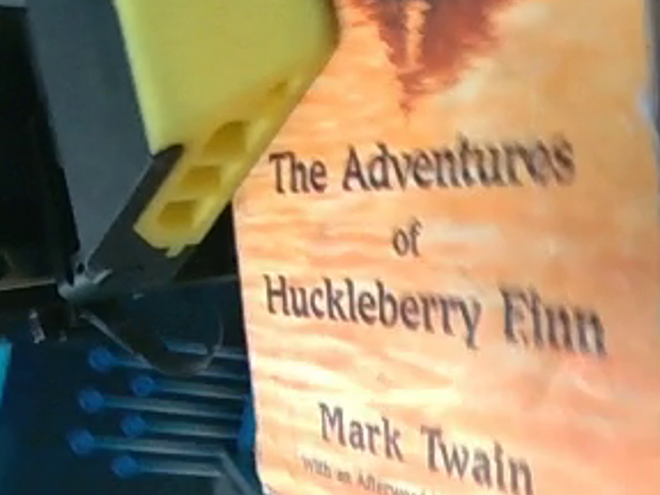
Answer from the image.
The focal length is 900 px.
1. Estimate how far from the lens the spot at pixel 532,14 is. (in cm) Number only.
12.3
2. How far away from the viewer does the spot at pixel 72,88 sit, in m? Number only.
0.180
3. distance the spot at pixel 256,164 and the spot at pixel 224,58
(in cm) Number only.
2.7
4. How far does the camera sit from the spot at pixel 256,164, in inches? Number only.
7.1
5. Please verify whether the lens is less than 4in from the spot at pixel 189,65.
Nope
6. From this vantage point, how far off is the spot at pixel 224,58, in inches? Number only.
6.3
